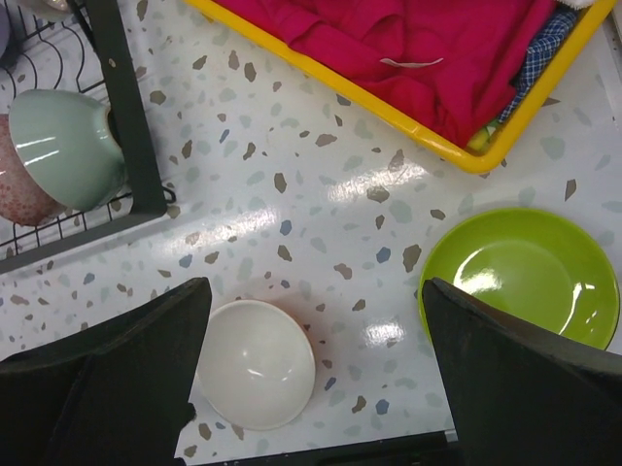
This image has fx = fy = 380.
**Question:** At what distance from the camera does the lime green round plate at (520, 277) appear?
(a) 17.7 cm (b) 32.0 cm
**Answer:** (b) 32.0 cm

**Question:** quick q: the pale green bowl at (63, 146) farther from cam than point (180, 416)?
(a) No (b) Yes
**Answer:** (b) Yes

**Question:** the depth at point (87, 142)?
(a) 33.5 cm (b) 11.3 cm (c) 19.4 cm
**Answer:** (a) 33.5 cm

